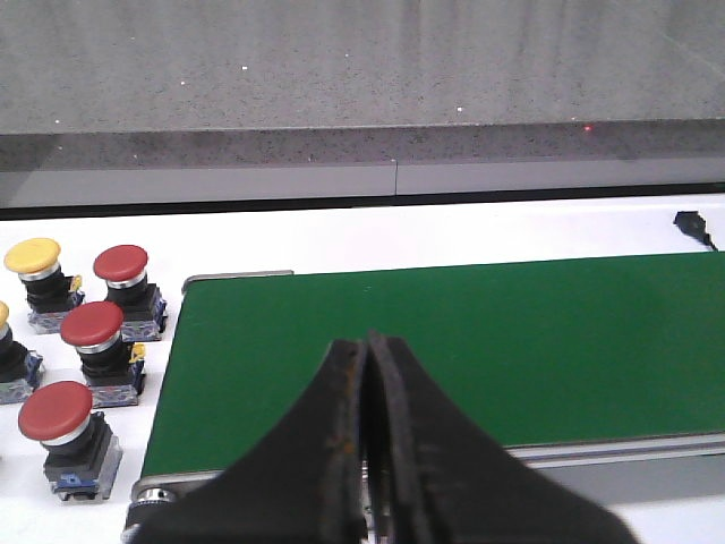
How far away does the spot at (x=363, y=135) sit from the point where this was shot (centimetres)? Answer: I'd estimate 54.0 cm.
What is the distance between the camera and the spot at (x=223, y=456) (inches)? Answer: About 11.7 in from the camera.
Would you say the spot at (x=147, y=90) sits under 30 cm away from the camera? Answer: No
